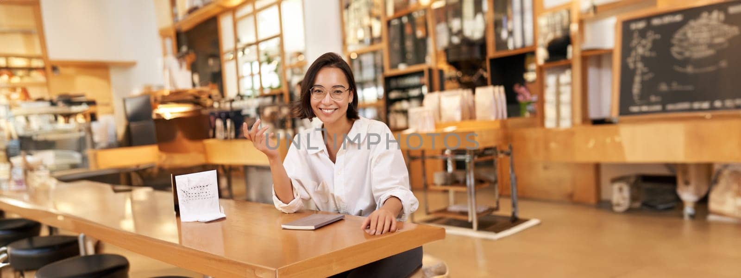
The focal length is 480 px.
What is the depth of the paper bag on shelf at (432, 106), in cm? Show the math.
Edge pixels: (434, 91), (435, 121)
Real size ≈ 26.6 cm
Apparent size = √((435 − 434)² + (121 − 91)²) = 30 px
Distance = focal length × real size / apparent size = 480 × 26.6 / 30 = 425.6 cm
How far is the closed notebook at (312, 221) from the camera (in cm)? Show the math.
Edge pixels: (281, 226), (344, 215)
Real size ≈ 17.3 cm
Apparent size = √((344 − 281)² + (226 − 215)²) = 64 px
Distance = focal length × real size / apparent size = 480 × 17.3 / 64 = 129.8 cm
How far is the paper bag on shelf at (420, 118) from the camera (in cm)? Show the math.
Edge pixels: (408, 120), (435, 120)
Real size ≈ 22.6 cm
Apparent size = 435 − 408 = 27 px
Distance = focal length × real size / apparent size = 480 × 22.6 / 27 = 401.8 cm
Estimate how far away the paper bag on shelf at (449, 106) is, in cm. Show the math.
Edge pixels: (451, 91), (451, 121)
Real size ≈ 26.1 cm
Apparent size = 121 − 91 = 30 px
Distance = focal length × real size / apparent size = 480 × 26.1 / 30 = 417.6 cm
